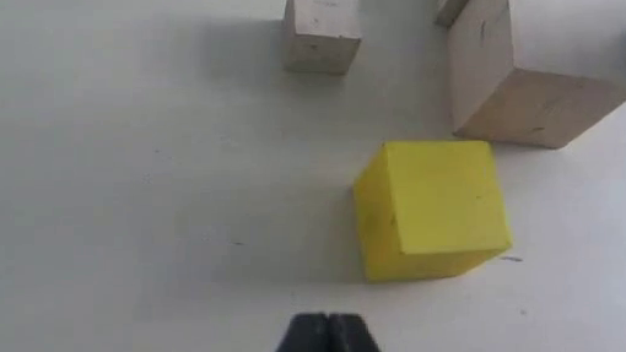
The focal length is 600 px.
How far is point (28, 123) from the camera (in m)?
0.330
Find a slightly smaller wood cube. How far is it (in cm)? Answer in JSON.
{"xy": [322, 11], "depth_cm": 35.3}
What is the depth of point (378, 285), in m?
0.340
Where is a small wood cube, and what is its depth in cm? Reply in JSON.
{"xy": [545, 57], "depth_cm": 32.5}
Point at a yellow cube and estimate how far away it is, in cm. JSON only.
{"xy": [431, 214], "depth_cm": 29.5}
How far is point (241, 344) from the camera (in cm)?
31.1
